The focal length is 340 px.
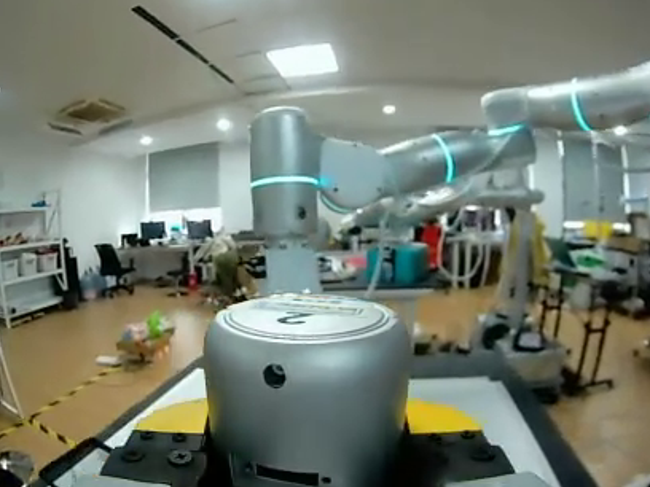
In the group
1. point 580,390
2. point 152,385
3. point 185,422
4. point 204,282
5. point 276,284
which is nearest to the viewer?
point 185,422

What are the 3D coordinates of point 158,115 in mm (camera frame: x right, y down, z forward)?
(-2240, -1770, 3958)

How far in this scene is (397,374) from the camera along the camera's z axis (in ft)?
0.24

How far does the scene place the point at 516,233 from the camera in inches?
76.73

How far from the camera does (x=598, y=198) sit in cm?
346.2

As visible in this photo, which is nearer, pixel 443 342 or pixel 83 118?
pixel 443 342

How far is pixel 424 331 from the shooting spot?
2825 mm

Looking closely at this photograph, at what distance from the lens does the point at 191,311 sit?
383.3 centimetres

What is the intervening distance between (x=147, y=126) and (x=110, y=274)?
2383 mm

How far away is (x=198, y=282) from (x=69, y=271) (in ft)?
6.83

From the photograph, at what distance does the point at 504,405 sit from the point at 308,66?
3.37 metres

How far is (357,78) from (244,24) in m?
1.61

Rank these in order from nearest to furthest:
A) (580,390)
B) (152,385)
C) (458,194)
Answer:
(458,194) → (580,390) → (152,385)

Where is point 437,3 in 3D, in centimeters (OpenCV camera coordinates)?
(84.6, -179.2, 194.7)

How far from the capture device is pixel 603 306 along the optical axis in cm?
292.4

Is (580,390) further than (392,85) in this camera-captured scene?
No

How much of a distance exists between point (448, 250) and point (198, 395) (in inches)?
184.36

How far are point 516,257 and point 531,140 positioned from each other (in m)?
1.63

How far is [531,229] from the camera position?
1.91 metres

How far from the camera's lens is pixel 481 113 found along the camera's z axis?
4.18 m

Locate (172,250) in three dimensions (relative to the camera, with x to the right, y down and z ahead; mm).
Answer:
(-2500, 103, 5167)

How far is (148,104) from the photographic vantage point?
353.8 centimetres

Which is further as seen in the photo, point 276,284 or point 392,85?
point 392,85
